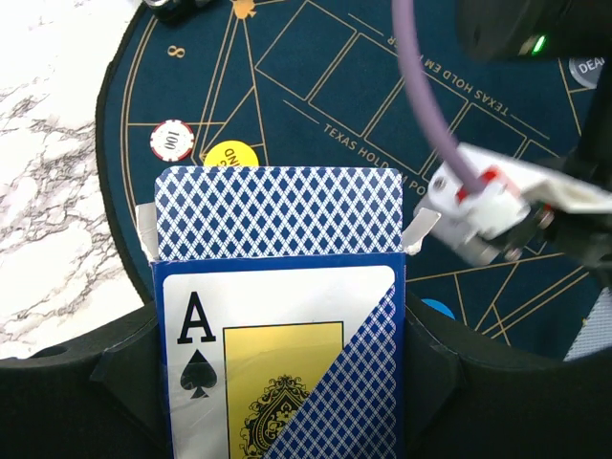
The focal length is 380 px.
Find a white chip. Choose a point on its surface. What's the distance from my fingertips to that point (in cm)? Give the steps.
Where the fingertips would meet: pixel (292, 281), depth ≈ 14.9 cm
White chip: pixel (173, 138), depth ≈ 34.7 cm
Ahead = object depth - fingertip depth = 34.7 - 14.9 = 19.8 cm
Right of the fingertips ≈ -11.9 cm
Down from the fingertips ≈ -10.8 cm
Straight-line distance = √(ahead² + right² + down²) = √(19.8² + (-11.9)² + (-10.8)²) = 25.5 cm
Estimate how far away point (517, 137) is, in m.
0.343
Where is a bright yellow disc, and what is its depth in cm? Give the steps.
Location: (232, 152)
Edge pixels: (208, 153), (254, 153)
Size in pixels = 254 - 208 = 46 px
Real size ≈ 4.2 cm
Distance = focal length × real size / size in pixels = 380 × 4.2 / 46 = 34.7 cm
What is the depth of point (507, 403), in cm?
5.2
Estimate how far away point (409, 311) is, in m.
0.103
